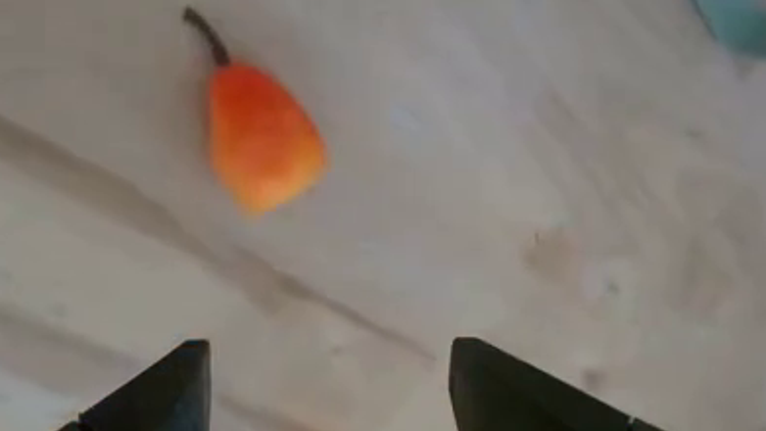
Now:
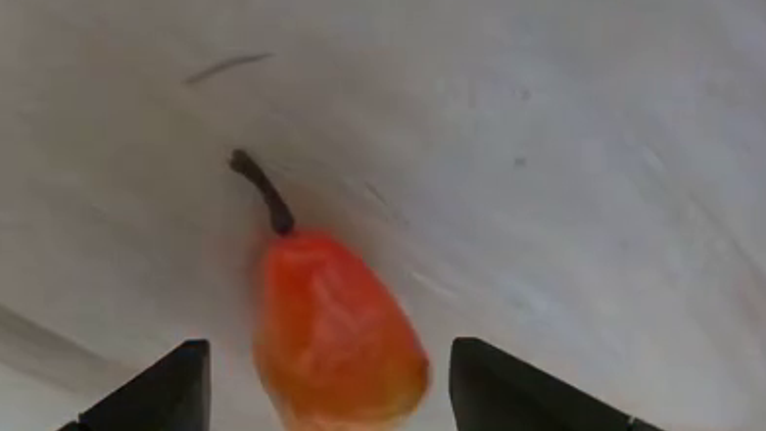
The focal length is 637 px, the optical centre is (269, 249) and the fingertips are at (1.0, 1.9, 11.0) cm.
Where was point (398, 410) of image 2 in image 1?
[309, 176]
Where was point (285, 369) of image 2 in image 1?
[225, 158]
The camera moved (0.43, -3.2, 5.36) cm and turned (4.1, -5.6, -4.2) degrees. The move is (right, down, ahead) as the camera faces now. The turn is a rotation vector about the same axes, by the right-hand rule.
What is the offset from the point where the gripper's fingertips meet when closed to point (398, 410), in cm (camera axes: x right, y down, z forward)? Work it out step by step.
In image 1: (309, 176)
Lens distortion: small
Corrected for the turn = (309, 176) rotated by (-4.1, 5.6, 4.2) degrees = (375, 227)
Parallax in y = 227 - 410 = -183 px
Pixels from centre = 227 - 249 = -22 px
Depth = (focal length * move down - pixels from centre * move ahead) / parallax = (637 * (-3.2) - (-22) * 5.36) / (-183) = (-2038.4 - (-117.92)) / (-183) = -1920.48 / (-183) = 10.5 cm
Right of the camera = (x - centre x) * depth / focal length = (398 - 269) * 10.5 / 637 = 2.1 cm
Down from the camera = (y - centre y) * depth / focal length = (410 - 249) * 10.5 / 637 = 2.7 cm
Offset = (right, down, depth) - fingertips = (2.1, 2.7, 10.5) - (1.0, 1.9, 11.0) = (1.1, 0.8, -0.5) cm
If I closed now, would that point be between the fingertips? yes
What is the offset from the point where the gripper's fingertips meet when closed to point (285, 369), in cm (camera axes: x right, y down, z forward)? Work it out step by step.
In image 1: (225, 158)
Lens distortion: small
Corrected for the turn = (225, 158) rotated by (-4.1, 5.6, 4.2) degrees = (292, 204)
Parallax in y = 204 - 369 = -165 px
Pixels from centre = 204 - 249 = -45 px
Depth = (focal length * move down - pixels from centre * move ahead) / parallax = (637 * (-3.2) - (-45) * 5.36) / (-165) = (-2038.4 - (-241.2)) / (-165) = -1797.2 / (-165) = 10.9 cm
Right of the camera = (x - centre x) * depth / focal length = (285 - 269) * 10.9 / 637 = 0.3 cm
Down from the camera = (y - centre y) * depth / focal length = (369 - 249) * 10.9 / 637 = 2.1 cm
Offset = (right, down, depth) - fingertips = (0.3, 2.1, 10.9) - (1.0, 1.9, 11.0) = (-0.7, 0.2, -0.1) cm
If I closed now, would that point be between the fingertips? yes
